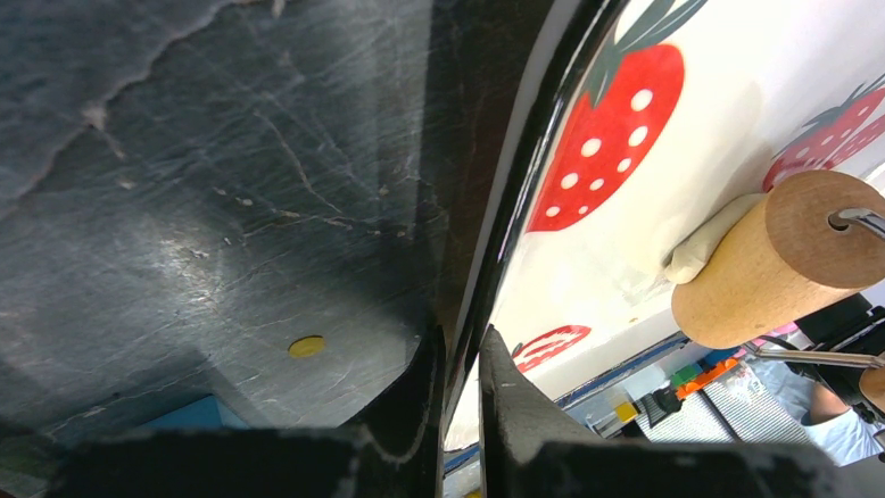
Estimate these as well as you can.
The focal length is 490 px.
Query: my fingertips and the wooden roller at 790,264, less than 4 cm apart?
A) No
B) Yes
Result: A
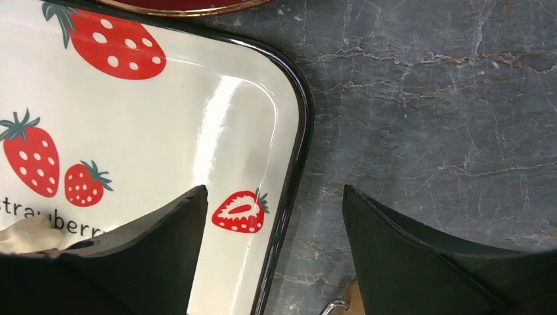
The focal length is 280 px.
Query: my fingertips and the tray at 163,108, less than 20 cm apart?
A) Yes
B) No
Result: A
